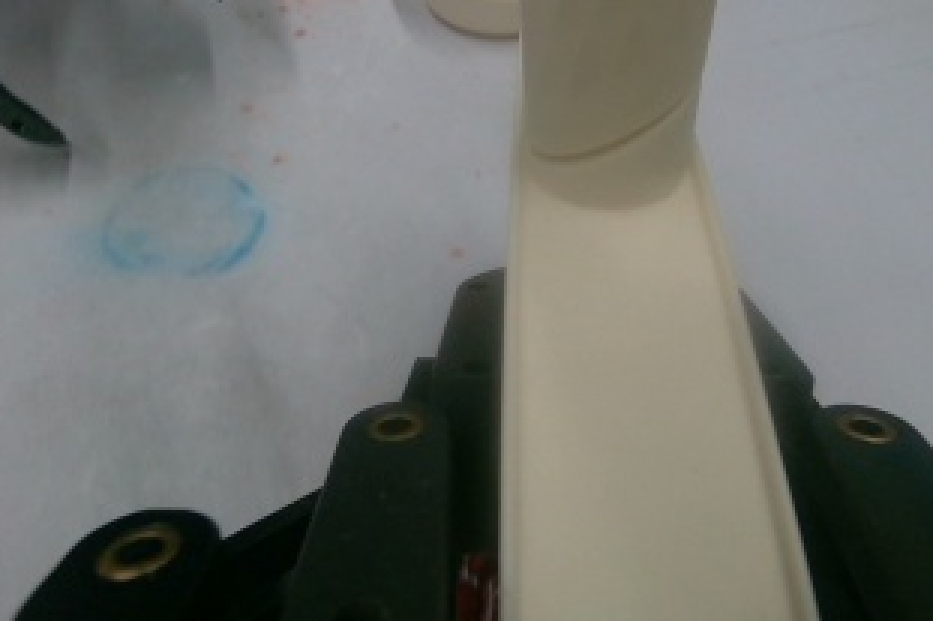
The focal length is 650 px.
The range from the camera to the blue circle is 203 mm.
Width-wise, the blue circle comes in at 48 mm.
